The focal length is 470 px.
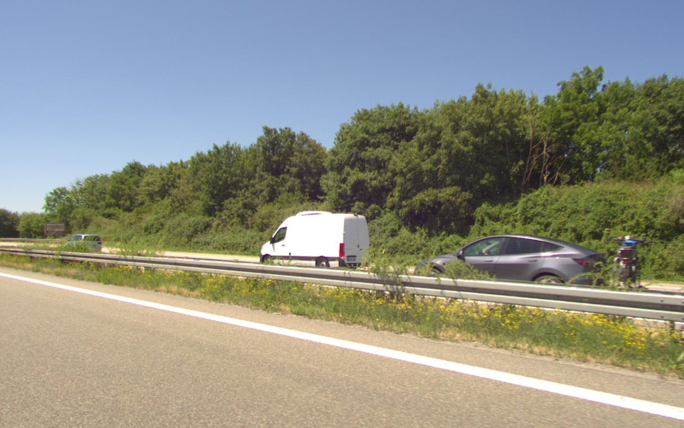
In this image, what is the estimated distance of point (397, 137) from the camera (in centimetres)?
4098

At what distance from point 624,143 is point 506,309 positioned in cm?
3212

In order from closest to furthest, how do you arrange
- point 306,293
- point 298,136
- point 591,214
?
point 306,293
point 591,214
point 298,136

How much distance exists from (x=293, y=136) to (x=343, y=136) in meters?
7.52

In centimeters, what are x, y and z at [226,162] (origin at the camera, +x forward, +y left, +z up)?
(5602, 1370, 591)

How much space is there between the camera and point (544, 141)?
38506mm

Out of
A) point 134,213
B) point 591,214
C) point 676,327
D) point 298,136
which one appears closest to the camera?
point 676,327

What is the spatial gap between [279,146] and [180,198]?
53.9 feet

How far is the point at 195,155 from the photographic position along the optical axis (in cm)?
7023

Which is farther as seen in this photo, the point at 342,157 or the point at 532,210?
the point at 342,157

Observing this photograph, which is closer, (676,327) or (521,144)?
(676,327)

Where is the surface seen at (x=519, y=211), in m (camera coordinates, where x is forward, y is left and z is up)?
(30.92, -11.52, 0.18)

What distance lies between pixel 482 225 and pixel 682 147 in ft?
58.7

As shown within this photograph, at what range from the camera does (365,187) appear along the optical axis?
130 ft

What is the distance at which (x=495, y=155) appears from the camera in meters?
33.3

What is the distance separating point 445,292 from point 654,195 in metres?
24.0

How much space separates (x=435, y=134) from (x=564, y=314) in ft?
96.9

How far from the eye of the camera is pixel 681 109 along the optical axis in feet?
121

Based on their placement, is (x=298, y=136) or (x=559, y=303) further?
(x=298, y=136)

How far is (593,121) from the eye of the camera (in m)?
38.9

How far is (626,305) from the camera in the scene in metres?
6.18

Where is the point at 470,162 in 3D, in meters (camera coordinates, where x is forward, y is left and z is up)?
(33.48, -8.99, 3.49)

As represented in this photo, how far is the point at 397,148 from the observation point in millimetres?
40761
